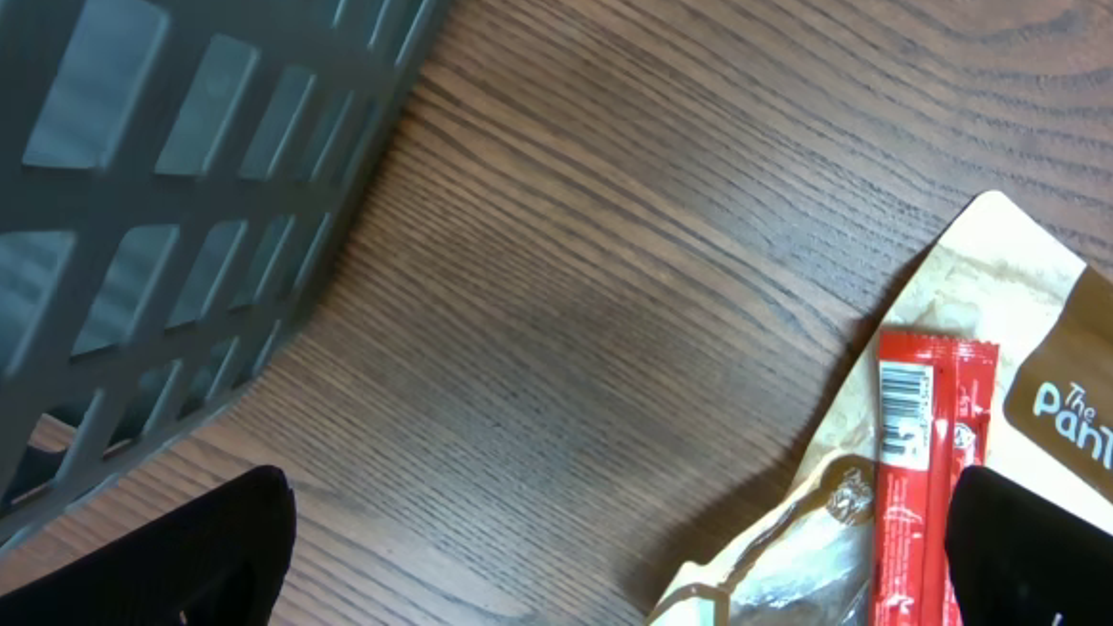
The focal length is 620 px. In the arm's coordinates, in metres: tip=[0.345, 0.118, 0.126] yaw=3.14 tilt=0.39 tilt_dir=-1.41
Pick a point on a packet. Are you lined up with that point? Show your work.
Packet: pixel (1102, 435)
Where the gripper would land: (633, 351)
Offset right in the picture ≈ 0.151 m
Offset up in the picture ≈ -0.021 m
Picture right, in the arm's axes = (cos(yaw), sin(yaw)) = (cos(3.14), sin(3.14)) = (-1.000, 0.002)
Picture up, in the arm's axes = (-sin(yaw), cos(yaw)) = (-0.002, -1.000)
Move = offset right · picture right + offset up · picture up = 0.151 · (-1.000, 0.002) + (-0.021) · (-0.002, -1.000) = (-0.151, 0.021) m
New position = tip + move = (0.345, 0.118) + (-0.151, 0.021) = (0.194, 0.139) m
Distance to move = √((-0.151)² + 0.021²) = 0.152 m
Lined up (within 0.02 m)? 0.152 ≥ 0.02, so no
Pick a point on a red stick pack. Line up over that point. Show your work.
Red stick pack: pixel (938, 368)
Where the gripper would land: (633, 351)
Offset right in the picture ≈ 0.096 m
Offset up in the picture ≈ 0.001 m
Picture right, in the arm's axes = (cos(yaw), sin(yaw)) = (cos(3.14), sin(3.14)) = (-1.000, 0.002)
Picture up, in the arm's axes = (-sin(yaw), cos(yaw)) = (-0.002, -1.000)
Move = offset right · picture right + offset up · picture up = 0.096 · (-1.000, 0.002) + 0.001 · (-0.002, -1.000) = (-0.096, -0.001) m
New position = tip + move = (0.345, 0.118) + (-0.096, -0.001) = (0.249, 0.117) m
Distance to move = √((-0.096)² + (-0.001)²) = 0.096 m
Already lined up (within 0.02 m)? 0.096 ≥ 0.02, so no
